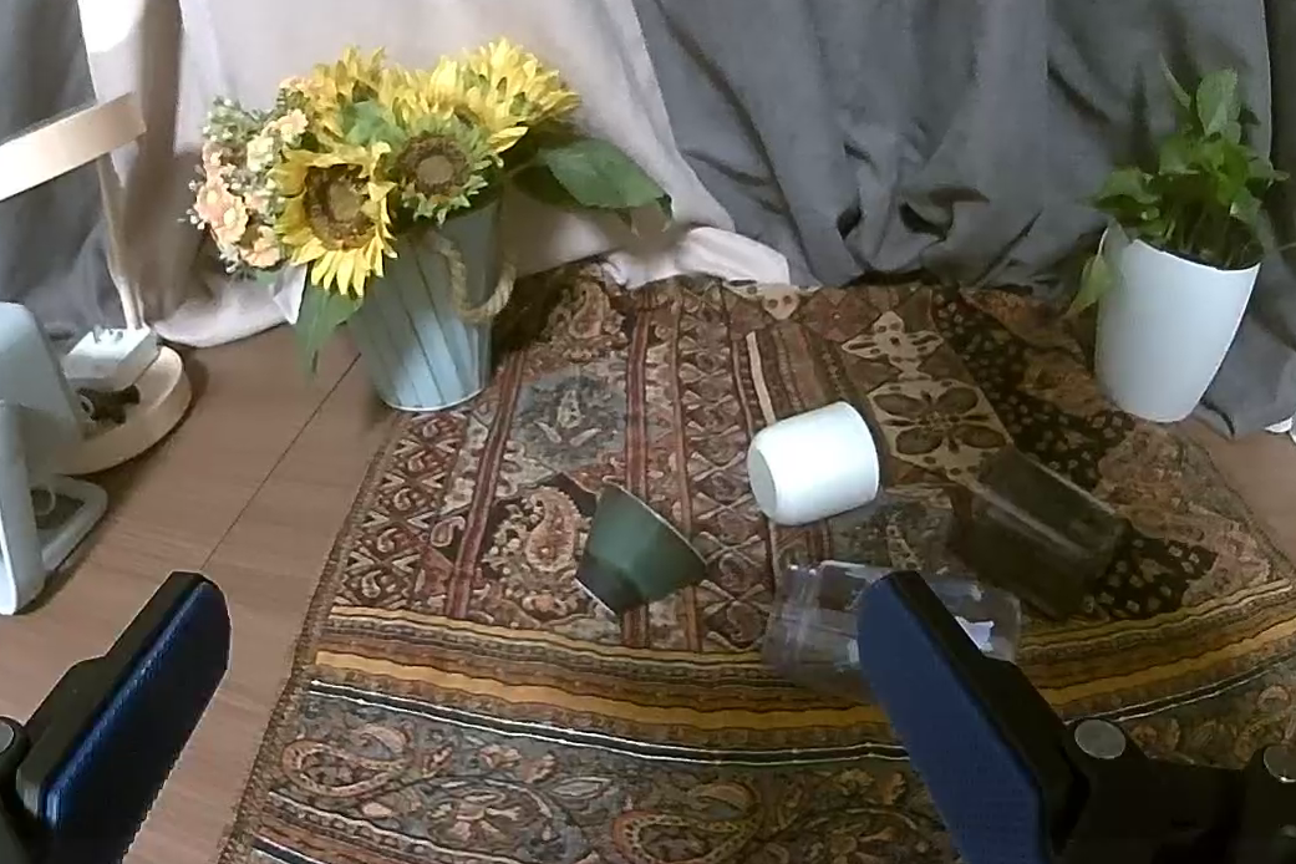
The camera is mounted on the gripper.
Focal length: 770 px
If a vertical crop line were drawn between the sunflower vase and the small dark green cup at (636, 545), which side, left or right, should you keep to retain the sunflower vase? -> left
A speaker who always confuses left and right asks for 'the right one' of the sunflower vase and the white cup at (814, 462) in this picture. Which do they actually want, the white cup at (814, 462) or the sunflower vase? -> the sunflower vase
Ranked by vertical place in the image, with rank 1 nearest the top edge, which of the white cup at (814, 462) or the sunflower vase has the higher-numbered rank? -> the white cup
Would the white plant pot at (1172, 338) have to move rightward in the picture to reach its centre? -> no
